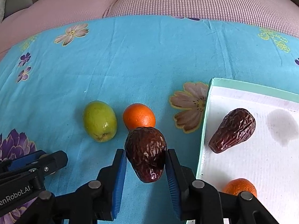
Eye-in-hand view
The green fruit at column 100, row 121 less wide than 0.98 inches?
no
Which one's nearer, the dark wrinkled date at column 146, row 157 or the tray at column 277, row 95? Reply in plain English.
Of the two, the dark wrinkled date at column 146, row 157 and the tray at column 277, row 95, the one nearest the camera is the dark wrinkled date.
